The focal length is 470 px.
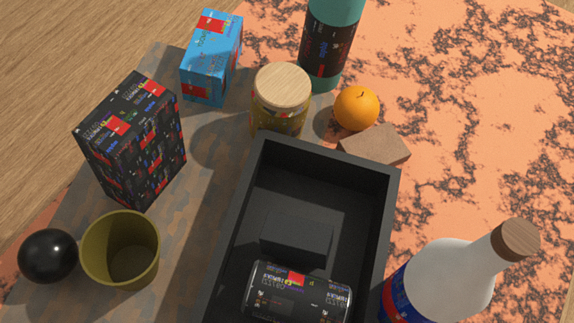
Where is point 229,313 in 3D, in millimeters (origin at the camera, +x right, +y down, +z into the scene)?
(-71, 188, 583)

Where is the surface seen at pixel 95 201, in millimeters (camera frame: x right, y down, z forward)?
(-259, 54, 635)

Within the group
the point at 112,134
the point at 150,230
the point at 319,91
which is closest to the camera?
the point at 112,134

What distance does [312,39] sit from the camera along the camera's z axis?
66.8 cm

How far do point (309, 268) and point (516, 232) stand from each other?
1.051 ft

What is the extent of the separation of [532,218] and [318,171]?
33.1 centimetres

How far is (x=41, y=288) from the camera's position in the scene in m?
0.575

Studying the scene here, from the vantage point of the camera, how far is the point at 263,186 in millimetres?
670

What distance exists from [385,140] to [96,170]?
1.332 ft

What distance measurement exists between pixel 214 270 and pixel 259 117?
21.6cm

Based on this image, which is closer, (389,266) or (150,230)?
(150,230)

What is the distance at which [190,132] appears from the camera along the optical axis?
702 millimetres

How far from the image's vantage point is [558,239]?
687mm

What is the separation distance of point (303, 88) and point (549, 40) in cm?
55.4

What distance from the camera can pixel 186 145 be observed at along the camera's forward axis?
0.691 meters

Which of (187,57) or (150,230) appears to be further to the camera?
(187,57)

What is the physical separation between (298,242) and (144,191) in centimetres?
20.8

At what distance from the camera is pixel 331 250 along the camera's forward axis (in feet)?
2.087

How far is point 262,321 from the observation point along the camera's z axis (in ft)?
1.913

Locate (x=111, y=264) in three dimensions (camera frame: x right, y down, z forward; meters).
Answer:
(-0.222, 0.130, 0.594)

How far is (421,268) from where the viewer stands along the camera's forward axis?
1.442ft

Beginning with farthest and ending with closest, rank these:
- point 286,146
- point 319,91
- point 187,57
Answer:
1. point 319,91
2. point 187,57
3. point 286,146
